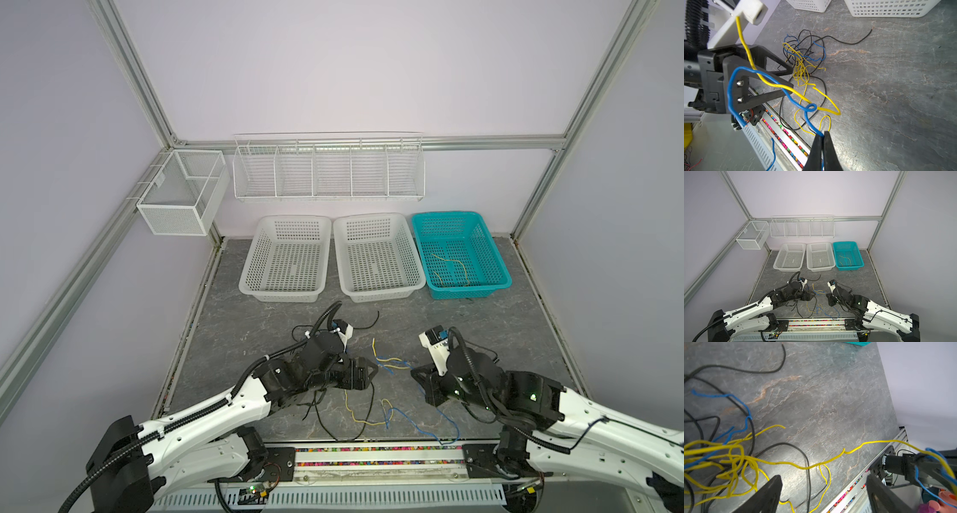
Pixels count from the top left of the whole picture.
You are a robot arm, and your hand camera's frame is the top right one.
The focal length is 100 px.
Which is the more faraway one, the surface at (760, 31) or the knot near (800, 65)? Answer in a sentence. The surface at (760, 31) is further away.
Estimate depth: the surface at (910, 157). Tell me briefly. Looks like 7.3in.
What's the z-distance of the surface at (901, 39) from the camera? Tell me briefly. About 10.0in from the camera.
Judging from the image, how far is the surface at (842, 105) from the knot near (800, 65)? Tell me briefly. About 8.1in.
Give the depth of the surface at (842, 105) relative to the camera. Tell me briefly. About 10.3in from the camera.
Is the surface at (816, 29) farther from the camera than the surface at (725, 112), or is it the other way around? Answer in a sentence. The surface at (816, 29) is the more distant one.
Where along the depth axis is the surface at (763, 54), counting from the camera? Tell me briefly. Approximately 7.9in.
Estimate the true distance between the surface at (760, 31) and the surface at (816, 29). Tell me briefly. Close to 15.3in.
